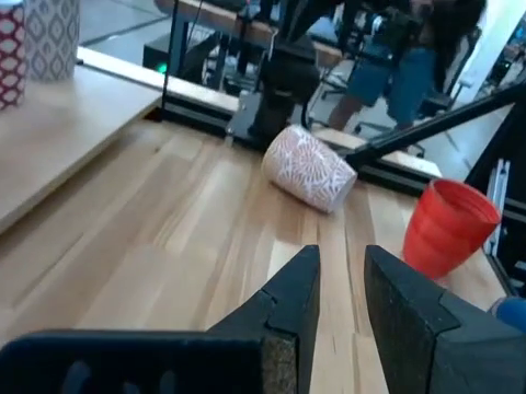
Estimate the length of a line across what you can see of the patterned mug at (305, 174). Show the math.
True size ≈ 7.8 cm
Endpoints: (292, 193), (326, 145)
Apparent size = √((326 - 292)² + (193 - 145)²) = 59 px
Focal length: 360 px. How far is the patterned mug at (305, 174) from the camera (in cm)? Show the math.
Distance from the camera = focal length × true size / apparent size = 360 × 7.8 / 59 = 47.6 cm
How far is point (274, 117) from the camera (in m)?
0.545
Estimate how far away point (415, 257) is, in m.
0.431
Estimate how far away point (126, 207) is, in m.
0.373
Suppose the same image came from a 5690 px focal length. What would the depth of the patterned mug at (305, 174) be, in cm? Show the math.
Distance from the camera = focal length × true size / apparent size = 5690 × 7.8 / 59 = 752.2 cm
